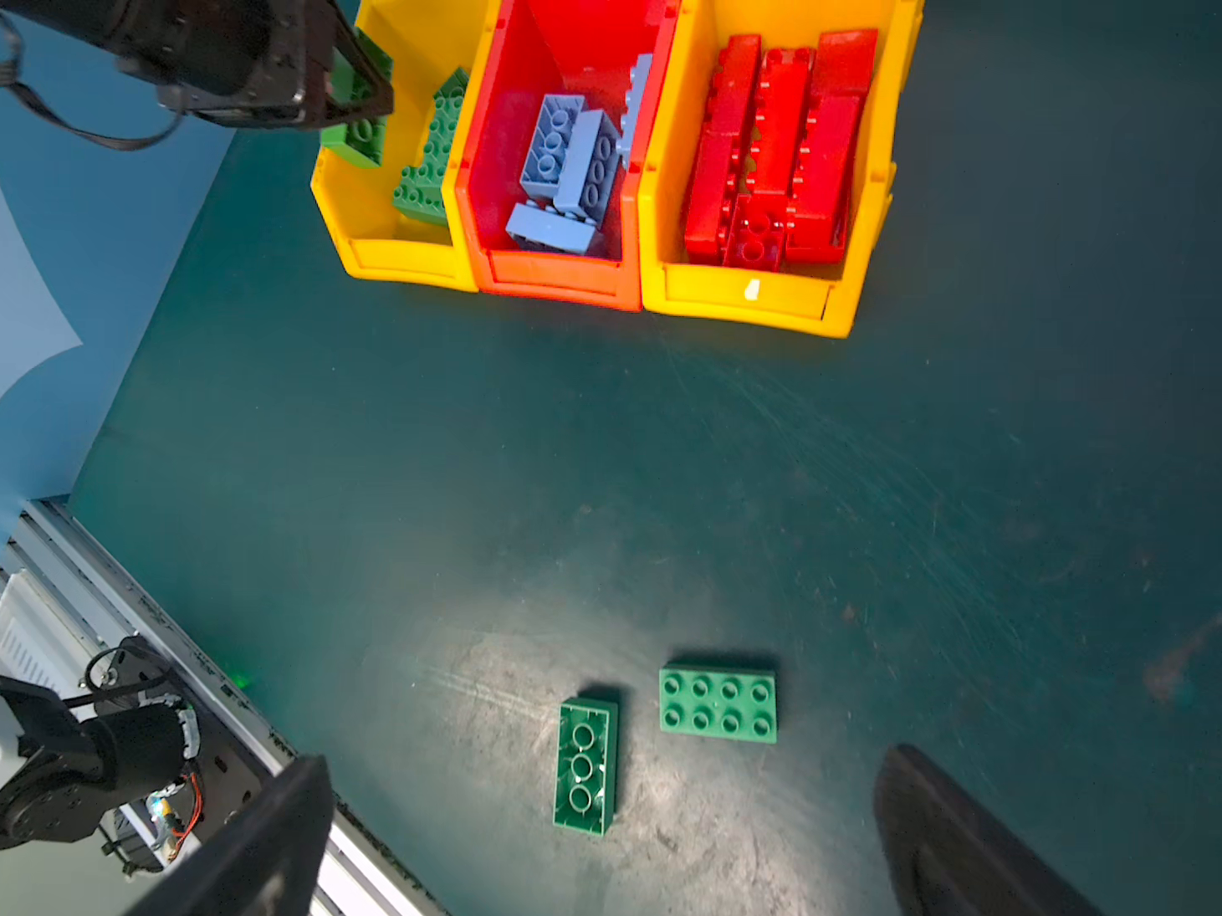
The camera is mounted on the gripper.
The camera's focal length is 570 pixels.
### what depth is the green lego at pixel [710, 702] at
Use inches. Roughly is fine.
The green lego at pixel [710, 702] lies at roughly 12 inches from the camera.

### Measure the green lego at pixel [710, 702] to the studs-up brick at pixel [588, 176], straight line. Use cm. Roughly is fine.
Taking depth into account, the green lego at pixel [710, 702] and the studs-up brick at pixel [588, 176] are 32 centimetres apart.

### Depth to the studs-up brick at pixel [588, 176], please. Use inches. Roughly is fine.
The estimated depth of the studs-up brick at pixel [588, 176] from the camera is 15 inches.

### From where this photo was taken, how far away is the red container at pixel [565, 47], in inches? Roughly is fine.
Relative to the camera, the red container at pixel [565, 47] sits at a depth of 15 inches.

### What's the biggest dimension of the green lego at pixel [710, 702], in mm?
The true length of the green lego at pixel [710, 702], not its pixel size, is 62 millimetres.

